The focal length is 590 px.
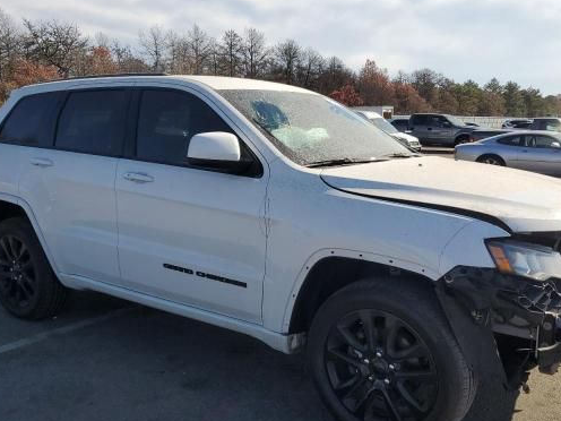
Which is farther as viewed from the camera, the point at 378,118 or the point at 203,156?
the point at 378,118

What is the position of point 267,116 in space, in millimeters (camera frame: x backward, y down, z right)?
(-3662, -586, -79)

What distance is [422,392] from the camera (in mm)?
2878

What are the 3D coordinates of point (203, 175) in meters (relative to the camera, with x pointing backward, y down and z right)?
(-3.56, -0.21, -0.46)

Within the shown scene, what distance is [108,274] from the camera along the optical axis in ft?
13.6

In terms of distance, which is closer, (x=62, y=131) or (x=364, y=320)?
(x=364, y=320)

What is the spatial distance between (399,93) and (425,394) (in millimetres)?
79315

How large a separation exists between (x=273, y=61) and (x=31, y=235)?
7251cm

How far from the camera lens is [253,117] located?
358 cm

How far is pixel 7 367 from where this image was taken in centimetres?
400

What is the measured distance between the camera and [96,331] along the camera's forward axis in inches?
185

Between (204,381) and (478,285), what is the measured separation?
1.99 meters

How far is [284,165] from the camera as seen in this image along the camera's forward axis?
3277 mm

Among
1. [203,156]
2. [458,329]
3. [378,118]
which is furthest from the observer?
[378,118]

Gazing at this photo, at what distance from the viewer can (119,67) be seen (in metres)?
61.0

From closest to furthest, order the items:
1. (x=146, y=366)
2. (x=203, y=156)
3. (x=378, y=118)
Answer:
(x=203, y=156) → (x=146, y=366) → (x=378, y=118)

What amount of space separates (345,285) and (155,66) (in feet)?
216

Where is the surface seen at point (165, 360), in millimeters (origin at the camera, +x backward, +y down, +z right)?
(-4107, 1048, -801)

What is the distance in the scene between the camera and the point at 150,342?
4.45 metres

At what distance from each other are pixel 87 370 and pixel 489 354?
2630 mm

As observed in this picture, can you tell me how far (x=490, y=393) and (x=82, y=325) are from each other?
3.19m

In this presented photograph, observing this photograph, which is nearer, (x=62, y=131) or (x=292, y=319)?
(x=292, y=319)

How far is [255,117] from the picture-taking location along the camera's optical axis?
3.58m
